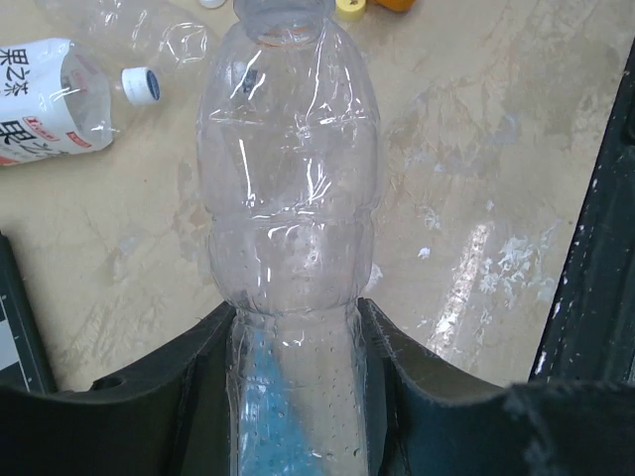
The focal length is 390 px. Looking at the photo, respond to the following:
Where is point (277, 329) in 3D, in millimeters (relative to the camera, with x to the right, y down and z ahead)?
(-11, 22, 95)

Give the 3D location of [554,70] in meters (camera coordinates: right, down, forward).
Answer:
(0.212, -0.157, 0.352)

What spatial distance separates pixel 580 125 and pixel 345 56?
1.061 feet

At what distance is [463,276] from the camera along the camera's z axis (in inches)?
12.26

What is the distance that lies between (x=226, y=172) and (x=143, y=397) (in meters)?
0.056

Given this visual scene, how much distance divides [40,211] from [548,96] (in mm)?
470

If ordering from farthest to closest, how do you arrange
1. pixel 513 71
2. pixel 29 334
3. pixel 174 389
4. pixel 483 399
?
pixel 513 71 > pixel 29 334 > pixel 174 389 > pixel 483 399

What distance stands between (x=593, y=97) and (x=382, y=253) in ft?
0.788

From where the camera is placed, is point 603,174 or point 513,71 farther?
point 513,71

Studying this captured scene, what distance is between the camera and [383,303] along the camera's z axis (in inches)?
12.19

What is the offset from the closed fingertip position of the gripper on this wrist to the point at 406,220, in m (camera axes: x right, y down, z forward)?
(0.077, -0.042, 0.177)

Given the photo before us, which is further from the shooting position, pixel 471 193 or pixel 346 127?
pixel 471 193

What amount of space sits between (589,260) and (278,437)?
30.9cm

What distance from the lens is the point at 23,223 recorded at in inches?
13.49

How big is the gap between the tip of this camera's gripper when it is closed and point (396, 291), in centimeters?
17.7

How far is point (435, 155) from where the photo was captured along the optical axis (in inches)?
13.30

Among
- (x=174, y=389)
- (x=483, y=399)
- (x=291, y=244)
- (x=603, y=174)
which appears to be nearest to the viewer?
(x=483, y=399)

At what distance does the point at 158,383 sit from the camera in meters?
0.072

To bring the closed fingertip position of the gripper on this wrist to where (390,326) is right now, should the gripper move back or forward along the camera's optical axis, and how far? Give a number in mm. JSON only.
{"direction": "back", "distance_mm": 38}

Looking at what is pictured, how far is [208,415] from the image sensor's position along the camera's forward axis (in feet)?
0.295

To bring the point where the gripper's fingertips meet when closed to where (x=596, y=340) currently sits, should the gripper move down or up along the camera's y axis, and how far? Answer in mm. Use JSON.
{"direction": "down", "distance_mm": 51}

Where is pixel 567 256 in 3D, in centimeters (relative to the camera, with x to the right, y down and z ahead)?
(19.7, 1.2, 31.1)

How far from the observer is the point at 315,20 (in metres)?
0.107

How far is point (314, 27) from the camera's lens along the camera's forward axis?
0.107 m

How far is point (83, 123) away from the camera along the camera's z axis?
0.312 m

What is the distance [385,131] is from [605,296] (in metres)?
0.221

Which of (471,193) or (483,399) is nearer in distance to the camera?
(483,399)
